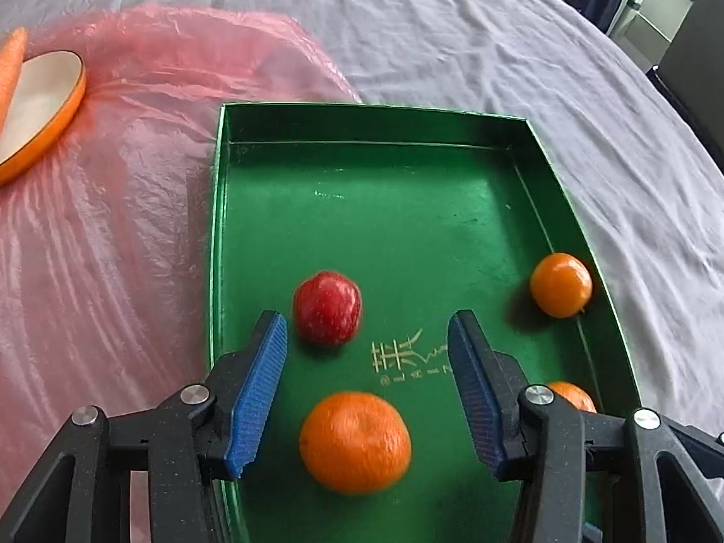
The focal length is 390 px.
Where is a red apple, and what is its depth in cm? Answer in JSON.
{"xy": [328, 299], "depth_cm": 16.8}
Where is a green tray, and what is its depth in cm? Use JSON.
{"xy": [440, 211], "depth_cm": 24.7}
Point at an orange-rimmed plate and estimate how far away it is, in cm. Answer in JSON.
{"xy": [51, 83], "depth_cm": 24.7}
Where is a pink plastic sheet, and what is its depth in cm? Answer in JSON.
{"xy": [65, 282], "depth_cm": 16.6}
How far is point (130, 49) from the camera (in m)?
0.264
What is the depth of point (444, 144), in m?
0.279
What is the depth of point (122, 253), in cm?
18.1
